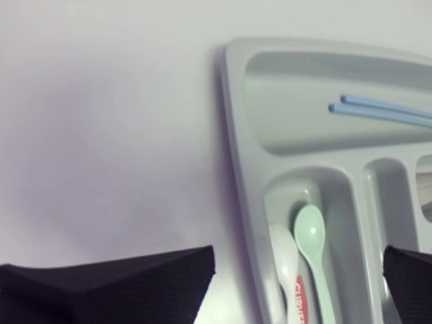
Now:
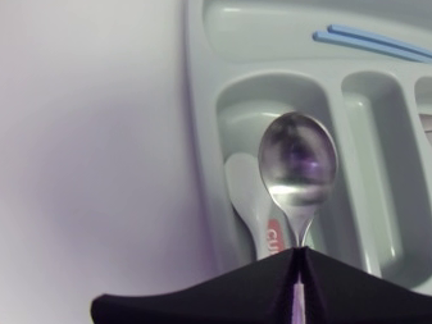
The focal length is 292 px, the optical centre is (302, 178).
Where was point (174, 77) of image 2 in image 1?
[212, 152]
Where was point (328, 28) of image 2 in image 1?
[342, 99]
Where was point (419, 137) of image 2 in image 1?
[415, 210]
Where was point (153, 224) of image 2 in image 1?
hidden
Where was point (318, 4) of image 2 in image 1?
[334, 75]
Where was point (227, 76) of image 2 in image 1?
[272, 169]
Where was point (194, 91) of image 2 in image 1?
[245, 184]
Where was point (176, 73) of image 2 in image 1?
[213, 148]
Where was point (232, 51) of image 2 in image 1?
[261, 126]
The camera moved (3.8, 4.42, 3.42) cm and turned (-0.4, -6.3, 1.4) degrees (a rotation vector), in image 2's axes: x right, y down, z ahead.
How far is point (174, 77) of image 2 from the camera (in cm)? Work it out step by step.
In image 1: (212, 152)
Lens distortion: too large to triangulate
Depth by eye ≈ 15.8 cm
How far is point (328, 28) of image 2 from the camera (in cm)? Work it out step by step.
In image 1: (342, 99)
Lens distortion: too large to triangulate
Depth by eye ≈ 20.5 cm
